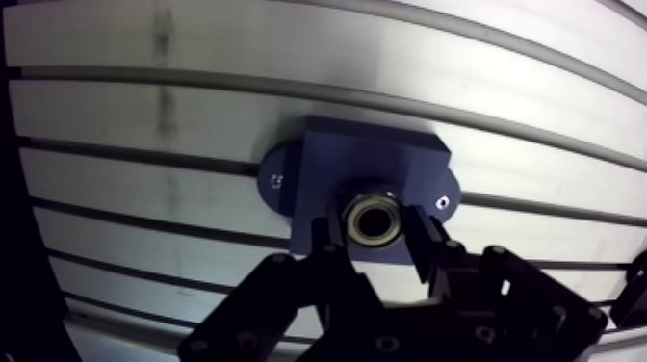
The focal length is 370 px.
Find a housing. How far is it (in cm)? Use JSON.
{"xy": [371, 164], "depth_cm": 18.2}
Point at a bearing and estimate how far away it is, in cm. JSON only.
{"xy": [374, 219], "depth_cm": 18.0}
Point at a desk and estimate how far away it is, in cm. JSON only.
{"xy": [193, 58], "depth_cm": 17.9}
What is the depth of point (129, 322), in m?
0.284
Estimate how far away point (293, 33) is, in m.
0.174
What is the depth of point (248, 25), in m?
0.172
